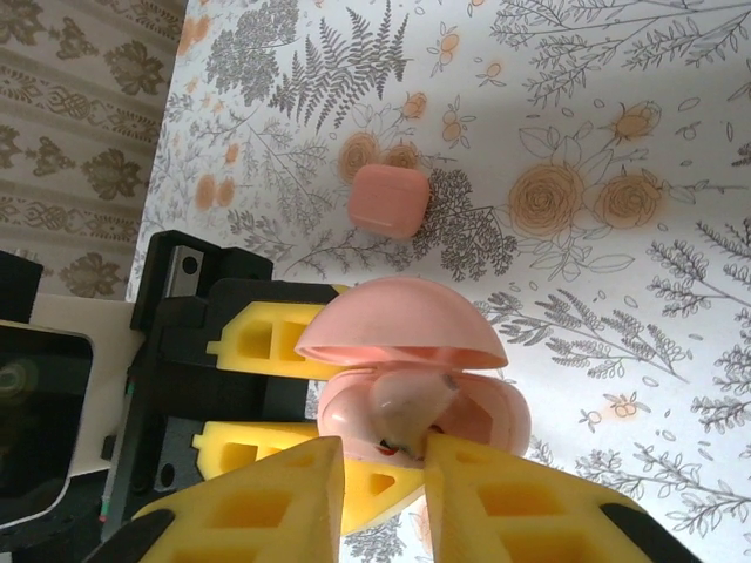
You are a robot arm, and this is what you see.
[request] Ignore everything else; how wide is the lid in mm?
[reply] 17
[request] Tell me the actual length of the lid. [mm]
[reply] 37
